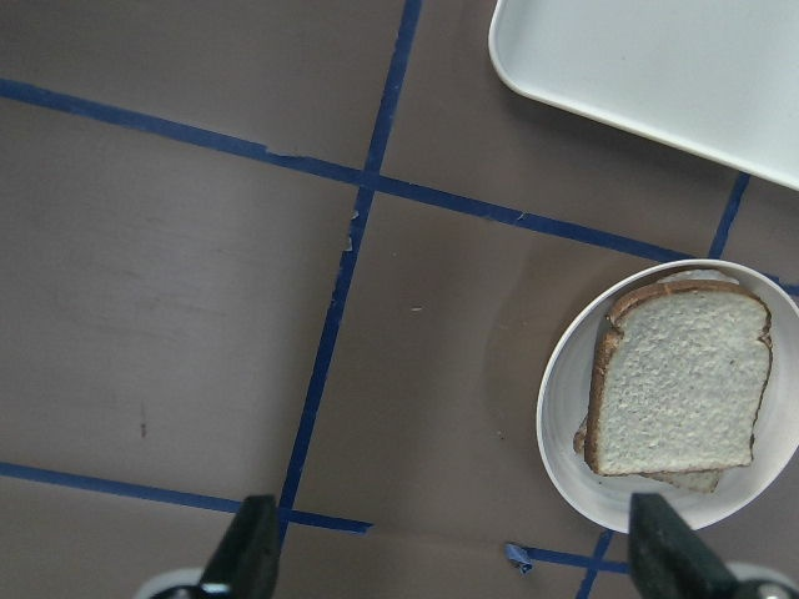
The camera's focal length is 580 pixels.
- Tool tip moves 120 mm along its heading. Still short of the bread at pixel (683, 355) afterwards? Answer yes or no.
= yes
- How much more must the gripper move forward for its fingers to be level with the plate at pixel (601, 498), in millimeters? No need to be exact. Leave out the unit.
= 251
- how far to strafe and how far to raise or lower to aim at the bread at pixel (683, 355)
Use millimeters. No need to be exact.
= 163 to the right; 1 up
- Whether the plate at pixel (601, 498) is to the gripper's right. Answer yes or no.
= yes
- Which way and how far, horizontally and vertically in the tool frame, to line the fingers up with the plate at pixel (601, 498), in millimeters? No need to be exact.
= 130 to the right; 115 down
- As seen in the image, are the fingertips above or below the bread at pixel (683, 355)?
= below
